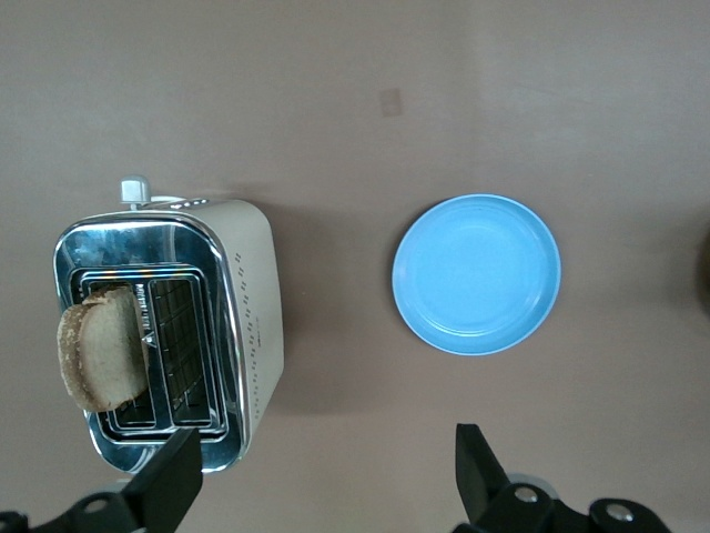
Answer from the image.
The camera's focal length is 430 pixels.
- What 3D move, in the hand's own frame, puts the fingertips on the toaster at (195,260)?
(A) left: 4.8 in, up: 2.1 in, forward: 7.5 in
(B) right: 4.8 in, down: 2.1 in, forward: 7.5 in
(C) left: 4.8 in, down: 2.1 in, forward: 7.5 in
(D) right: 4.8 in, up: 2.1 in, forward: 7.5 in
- A
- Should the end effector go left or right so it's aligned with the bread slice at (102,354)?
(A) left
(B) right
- A
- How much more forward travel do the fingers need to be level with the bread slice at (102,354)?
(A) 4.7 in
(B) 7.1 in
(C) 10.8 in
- B
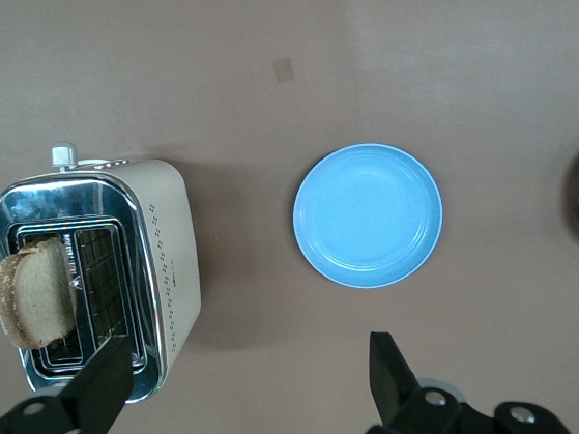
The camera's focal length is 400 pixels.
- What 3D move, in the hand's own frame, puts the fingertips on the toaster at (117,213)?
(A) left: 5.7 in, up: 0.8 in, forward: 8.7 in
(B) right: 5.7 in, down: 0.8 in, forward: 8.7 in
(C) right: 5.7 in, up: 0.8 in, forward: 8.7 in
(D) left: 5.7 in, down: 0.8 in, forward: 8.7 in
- A
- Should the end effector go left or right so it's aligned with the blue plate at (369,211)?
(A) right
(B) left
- A
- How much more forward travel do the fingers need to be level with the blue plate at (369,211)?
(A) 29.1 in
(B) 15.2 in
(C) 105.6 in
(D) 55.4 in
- B
